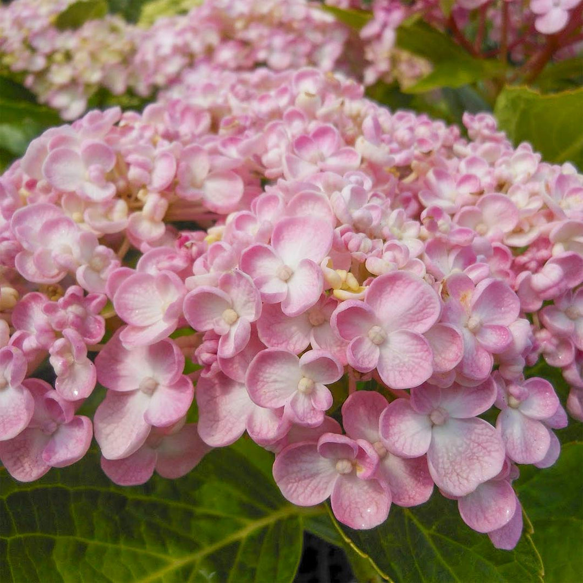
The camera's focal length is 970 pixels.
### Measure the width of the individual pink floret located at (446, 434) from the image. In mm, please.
Approximately 29 millimeters.

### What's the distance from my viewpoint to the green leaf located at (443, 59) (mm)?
The depth is 395 millimeters.

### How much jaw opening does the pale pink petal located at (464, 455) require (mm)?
Roughly 18 millimeters.

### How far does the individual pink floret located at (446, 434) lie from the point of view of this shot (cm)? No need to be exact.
The depth is 22 centimeters.

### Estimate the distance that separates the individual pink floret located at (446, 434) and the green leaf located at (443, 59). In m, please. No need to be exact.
Around 0.22 meters.

